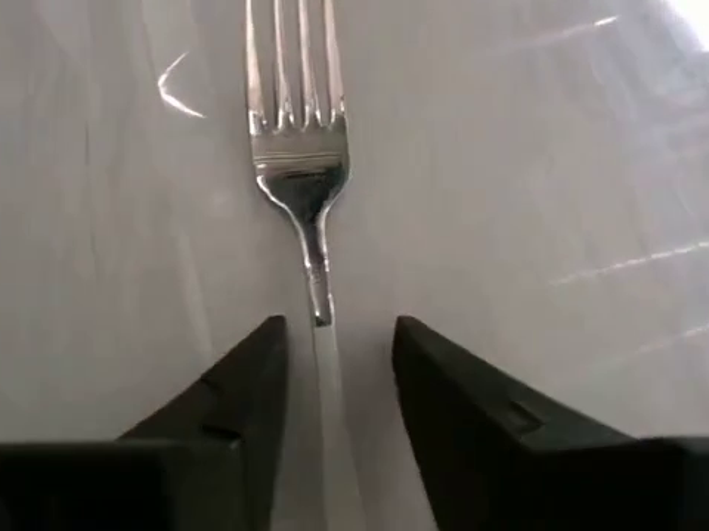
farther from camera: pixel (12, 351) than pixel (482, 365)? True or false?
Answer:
true
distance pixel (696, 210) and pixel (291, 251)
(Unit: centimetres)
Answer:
around 10.3 cm
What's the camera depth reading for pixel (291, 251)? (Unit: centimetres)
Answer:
around 11.8 cm
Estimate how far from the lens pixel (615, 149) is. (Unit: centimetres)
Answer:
around 13.2 cm
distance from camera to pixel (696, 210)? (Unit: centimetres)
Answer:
around 13.0 cm
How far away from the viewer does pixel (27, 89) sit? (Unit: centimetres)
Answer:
around 11.7 cm
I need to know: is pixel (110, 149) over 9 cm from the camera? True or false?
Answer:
true
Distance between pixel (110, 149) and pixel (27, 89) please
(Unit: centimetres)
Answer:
around 2.9 cm
